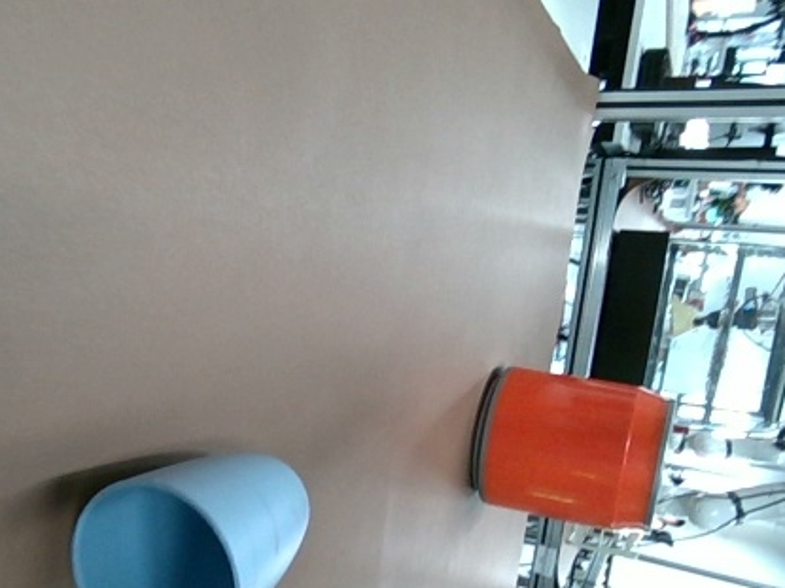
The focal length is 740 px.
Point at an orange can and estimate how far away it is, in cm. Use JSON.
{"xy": [568, 449], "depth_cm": 81.2}
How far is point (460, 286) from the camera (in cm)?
72.4
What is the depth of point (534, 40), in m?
0.813
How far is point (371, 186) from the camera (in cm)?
50.3
